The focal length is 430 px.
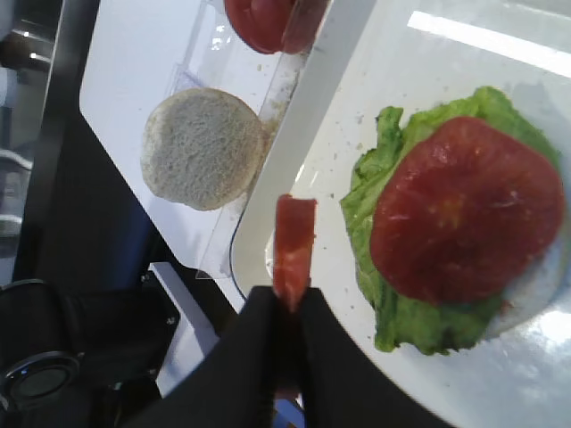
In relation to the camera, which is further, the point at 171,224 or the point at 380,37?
the point at 171,224

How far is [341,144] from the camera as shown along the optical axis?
0.27 metres

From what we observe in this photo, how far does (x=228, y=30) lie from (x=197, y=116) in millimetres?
126

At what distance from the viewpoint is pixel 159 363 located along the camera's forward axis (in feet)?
1.54

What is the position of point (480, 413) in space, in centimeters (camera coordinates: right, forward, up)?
(8.5, 19.5, -9.5)

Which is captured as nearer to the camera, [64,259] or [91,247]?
[91,247]

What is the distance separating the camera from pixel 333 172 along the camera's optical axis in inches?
10.61

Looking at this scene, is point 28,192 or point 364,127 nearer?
point 364,127

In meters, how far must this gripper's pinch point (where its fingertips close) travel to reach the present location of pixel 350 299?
0.14

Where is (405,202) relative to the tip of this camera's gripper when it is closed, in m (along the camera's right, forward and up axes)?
(0.050, 0.067, 0.032)

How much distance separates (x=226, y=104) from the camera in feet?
0.92

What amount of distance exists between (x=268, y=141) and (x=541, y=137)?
0.18 meters

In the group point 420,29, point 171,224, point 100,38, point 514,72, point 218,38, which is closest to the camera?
point 514,72

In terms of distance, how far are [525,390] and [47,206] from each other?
2.573 feet

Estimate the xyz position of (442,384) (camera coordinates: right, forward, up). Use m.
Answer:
(0.074, 0.209, -0.088)

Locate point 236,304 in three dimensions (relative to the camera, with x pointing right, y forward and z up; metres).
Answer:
(-0.039, 0.334, -0.080)

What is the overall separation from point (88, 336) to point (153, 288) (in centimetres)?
8.6

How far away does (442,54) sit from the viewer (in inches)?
8.68

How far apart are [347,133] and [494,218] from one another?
0.12 m

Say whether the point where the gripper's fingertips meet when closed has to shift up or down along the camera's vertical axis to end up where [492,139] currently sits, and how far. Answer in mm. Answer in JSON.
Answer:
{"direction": "up", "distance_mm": 56}

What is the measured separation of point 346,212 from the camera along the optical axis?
21.4cm

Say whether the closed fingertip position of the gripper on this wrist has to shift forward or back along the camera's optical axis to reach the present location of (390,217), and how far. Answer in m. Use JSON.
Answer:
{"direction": "forward", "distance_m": 0.072}

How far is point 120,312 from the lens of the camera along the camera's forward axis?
43.9 cm

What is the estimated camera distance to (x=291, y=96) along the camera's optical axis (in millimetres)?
266

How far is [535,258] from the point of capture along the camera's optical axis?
166 mm

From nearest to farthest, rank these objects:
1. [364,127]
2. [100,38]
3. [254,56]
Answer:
[364,127] < [254,56] < [100,38]

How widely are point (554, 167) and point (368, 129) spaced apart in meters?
0.10
